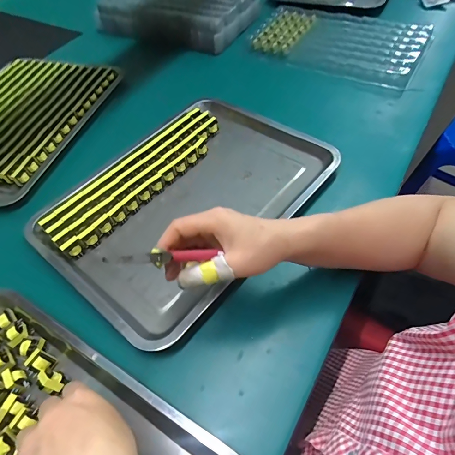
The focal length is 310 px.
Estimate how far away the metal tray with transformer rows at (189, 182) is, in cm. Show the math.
Edges: (324, 142), (129, 343)
True size: about 40.9 cm
Size in pixels = sqrt((324 - 129)^2 + (343 - 142)^2) = 280 px
Depth = focal length * true size / size in pixels = 310 * 40.9 / 280 = 45.3 cm
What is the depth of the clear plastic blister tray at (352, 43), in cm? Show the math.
Edges: (251, 36), (420, 59)
True size: about 36.1 cm
Size in pixels = sqrt((420 - 251)^2 + (59 - 36)^2) = 171 px
Depth = focal length * true size / size in pixels = 310 * 36.1 / 171 = 65.4 cm
